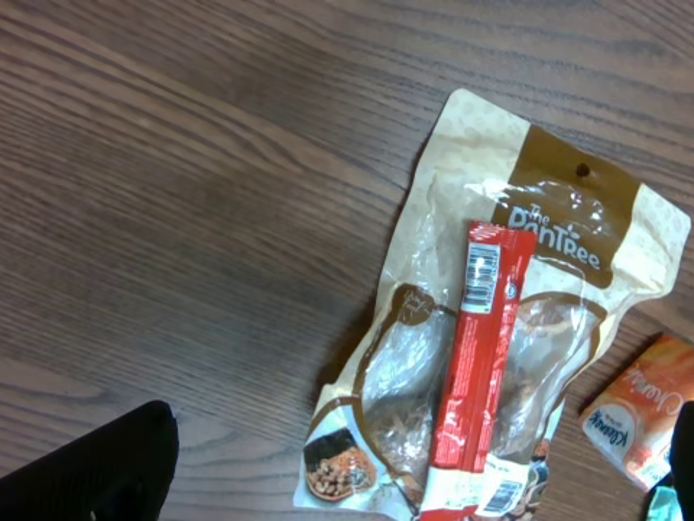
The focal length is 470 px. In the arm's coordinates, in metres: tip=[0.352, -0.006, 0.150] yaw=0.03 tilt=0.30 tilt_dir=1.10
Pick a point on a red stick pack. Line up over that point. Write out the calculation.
Red stick pack: at (480, 348)
Where the gripper would land: (371, 267)
Error right in the image ≈ 0.050 m
Error up in the image ≈ -0.034 m
Image right, in the arm's axes = (cos(yaw), sin(yaw)) = (cos(0.03), sin(0.03)) = (1.000, 0.030)
Image up, in the arm's axes = (-sin(yaw), cos(yaw)) = (-0.030, 1.000)
Move = error right × image right + error up × image up = 0.050 × (1.000, 0.030) + (-0.034) × (-0.030, 1.000) = (0.051, -0.033) m
Target = tip + move = (0.352, -0.006) + (0.051, -0.033) = (0.403, -0.039) m
Distance to move = √(0.051² + (-0.033)²) = 0.061 m
Lined up before moving (within 0.02 m)? 0.061 ≥ 0.02, so no
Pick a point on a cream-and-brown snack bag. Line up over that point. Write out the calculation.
Cream-and-brown snack bag: at (531, 290)
Where the gripper would land: (371, 267)
Error right in the image ≈ 0.077 m
Error up in the image ≈ -0.007 m
Image right, in the arm's axes = (cos(yaw), sin(yaw)) = (cos(0.03), sin(0.03)) = (1.000, 0.030)
Image up, in the arm's axes = (-sin(yaw), cos(yaw)) = (-0.030, 1.000)
Move = error right × image right + error up × image up = 0.077 × (1.000, 0.030) + (-0.007) × (-0.030, 1.000) = (0.077, -0.005) m
Target = tip + move = (0.352, -0.006) + (0.077, -0.005) = (0.429, -0.011) m
Distance to move = √(0.077² + (-0.005)²) = 0.077 m
Lined up before moving (within 0.02 m)? 0.077 ≥ 0.02, so no
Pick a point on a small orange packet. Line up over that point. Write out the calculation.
Small orange packet: at (661, 405)
Where the gripper would land: (371, 267)
Error right in the image ≈ 0.148 m
Error up in the image ≈ -0.068 m
Image right, in the arm's axes = (cos(yaw), sin(yaw)) = (cos(0.03), sin(0.03)) = (1.000, 0.030)
Image up, in the arm's axes = (-sin(yaw), cos(yaw)) = (-0.030, 1.000)
Move = error right × image right + error up × image up = 0.148 × (1.000, 0.030) + (-0.068) × (-0.030, 1.000) = (0.150, -0.064) m
Target = tip + move = (0.352, -0.006) + (0.150, -0.064) = (0.502, -0.070) m
Distance to move = √(0.150² + (-0.064)²) = 0.163 m
Lined up before moving (within 0.02 m)? 0.163 ≥ 0.02, so no
